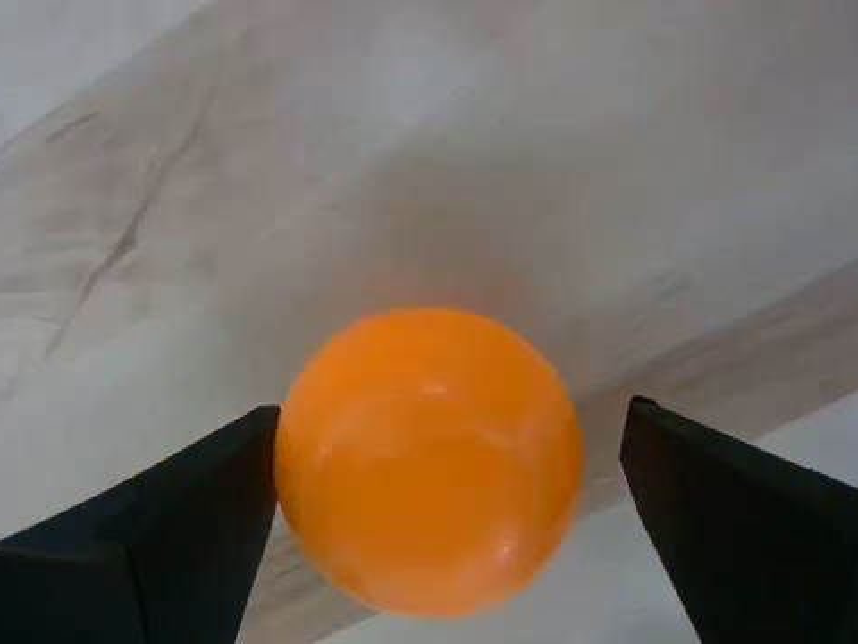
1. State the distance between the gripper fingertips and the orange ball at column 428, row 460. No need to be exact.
Approximately 0.02 meters
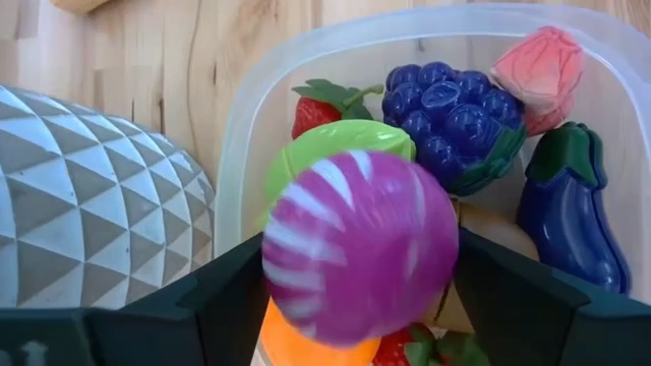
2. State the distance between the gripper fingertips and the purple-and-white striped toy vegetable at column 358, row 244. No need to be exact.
Approximately 0.03 meters
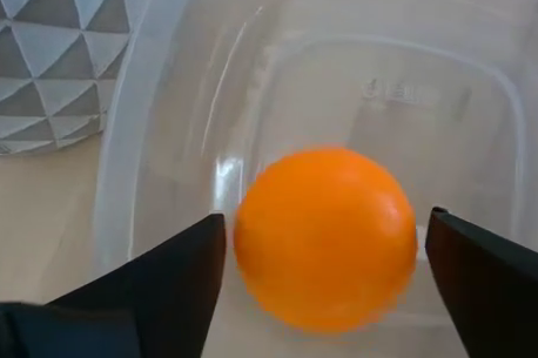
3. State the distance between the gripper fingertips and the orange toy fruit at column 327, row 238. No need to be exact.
Approximately 0.03 meters
